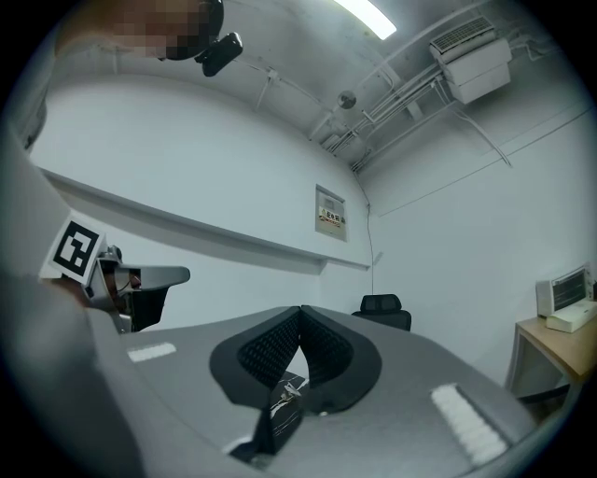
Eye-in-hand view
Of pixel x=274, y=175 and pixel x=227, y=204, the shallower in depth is pixel x=227, y=204.
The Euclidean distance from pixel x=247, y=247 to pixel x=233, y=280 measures 9.9 inches.
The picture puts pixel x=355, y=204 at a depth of 67.3 inches.
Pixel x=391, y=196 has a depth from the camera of 60.9 inches.
